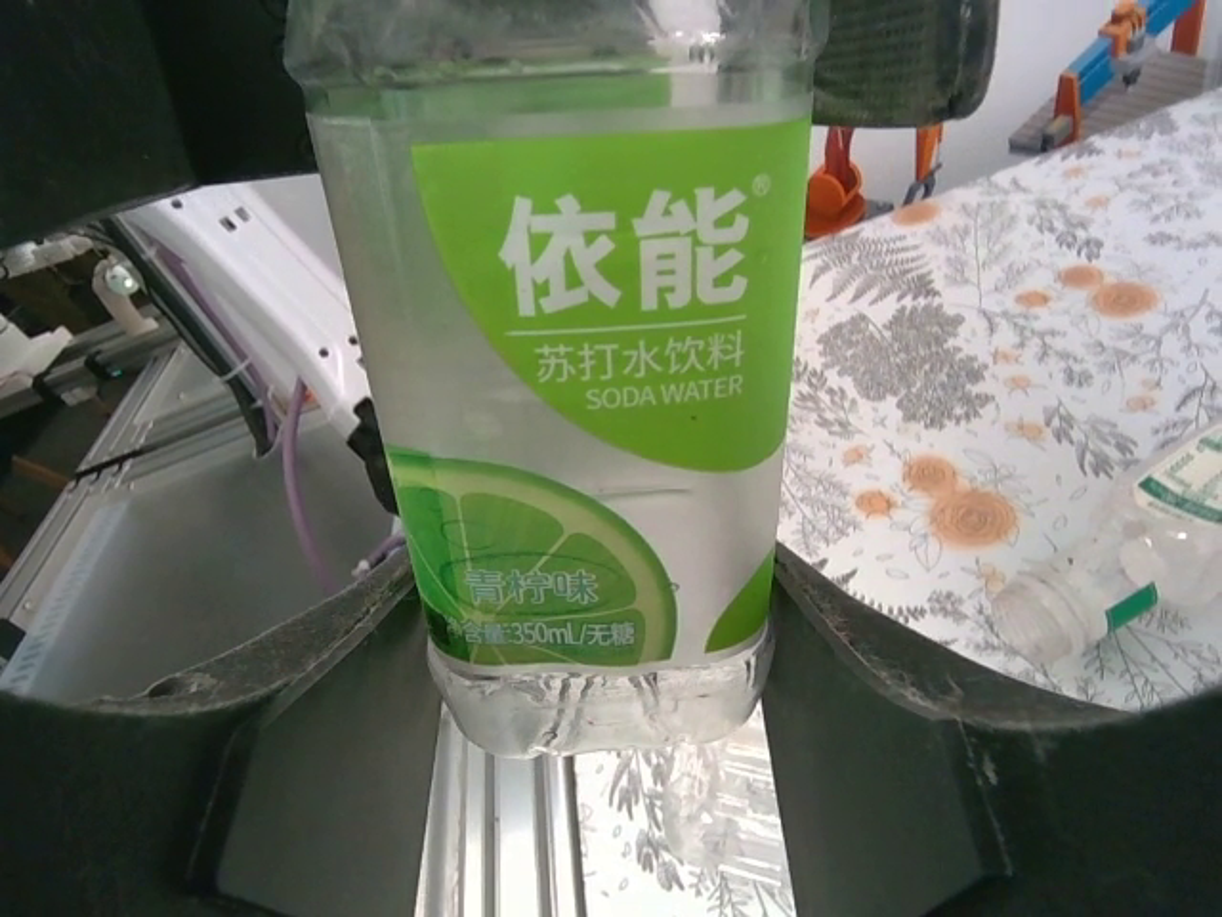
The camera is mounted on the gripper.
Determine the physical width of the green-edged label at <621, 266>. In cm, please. 3.8
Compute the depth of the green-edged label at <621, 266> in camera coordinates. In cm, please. 8.1
